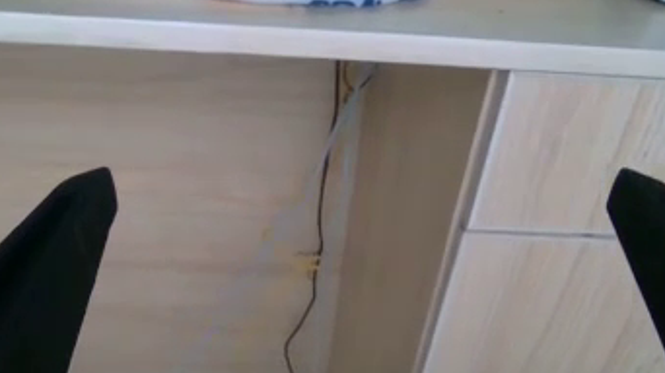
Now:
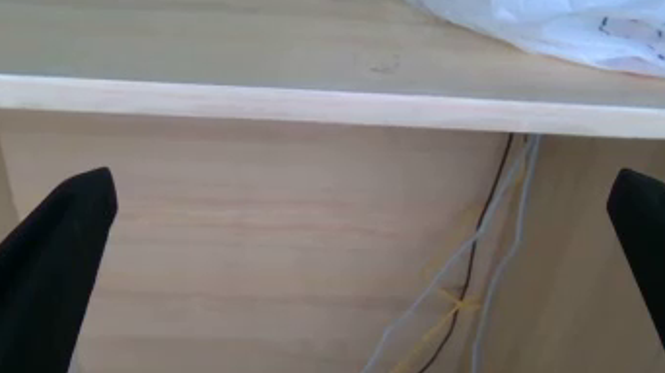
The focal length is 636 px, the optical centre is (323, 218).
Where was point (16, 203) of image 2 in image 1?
out of view
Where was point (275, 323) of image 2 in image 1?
[141, 286]
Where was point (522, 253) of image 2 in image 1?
[350, 214]
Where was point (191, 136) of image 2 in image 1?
[28, 99]
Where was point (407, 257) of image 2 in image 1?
[257, 221]
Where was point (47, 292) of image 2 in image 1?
on the gripper
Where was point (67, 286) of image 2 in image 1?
on the gripper
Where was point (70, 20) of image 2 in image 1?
out of view
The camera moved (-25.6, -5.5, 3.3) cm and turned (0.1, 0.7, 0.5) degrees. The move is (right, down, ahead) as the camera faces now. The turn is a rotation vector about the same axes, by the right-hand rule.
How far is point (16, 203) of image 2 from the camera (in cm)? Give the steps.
Match in image 1: out of view, so can't triangulate
Estimated depth ≈ 91.9 cm
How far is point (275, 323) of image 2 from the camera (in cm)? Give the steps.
Match in image 1: (141, 286)
Lens distortion: small
With the camera's turn undone = (141, 286) rotated by (-0.1, -0.7, -0.5) degrees = (133, 289)
Shift in x = 133 - 275 = -142 px
Pixels from centre = 133 - 323 = -190 px
Depth = (focal length × move right - pixels from centre × move ahead) / shift = (636 × (-25.6) - (-190) × 3.3) / (-142) = (-16281.6 - (-627)) / (-142) = -15654.6 / (-142) = 110.2 cm
